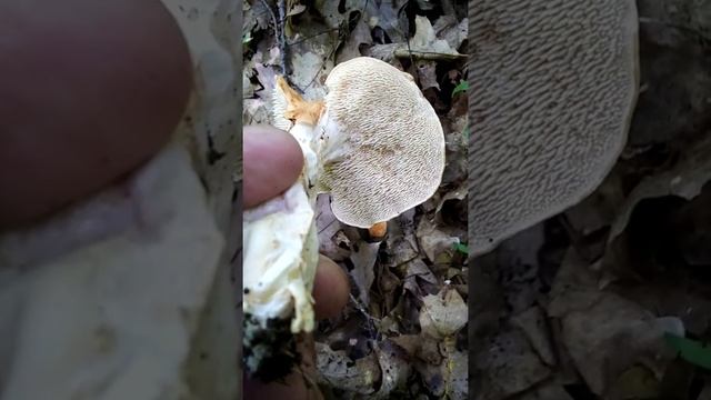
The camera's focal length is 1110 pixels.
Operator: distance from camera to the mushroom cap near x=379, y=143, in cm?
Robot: 33.5 cm
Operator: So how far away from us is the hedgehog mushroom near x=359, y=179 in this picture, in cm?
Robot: 33.1 cm
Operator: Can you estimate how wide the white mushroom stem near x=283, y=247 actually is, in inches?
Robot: 0.7 in
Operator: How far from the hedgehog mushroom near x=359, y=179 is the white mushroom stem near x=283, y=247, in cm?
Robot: 5.9 cm
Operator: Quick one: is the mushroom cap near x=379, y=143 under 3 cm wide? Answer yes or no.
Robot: No
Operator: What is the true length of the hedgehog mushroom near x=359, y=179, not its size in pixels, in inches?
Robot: 3.8 in
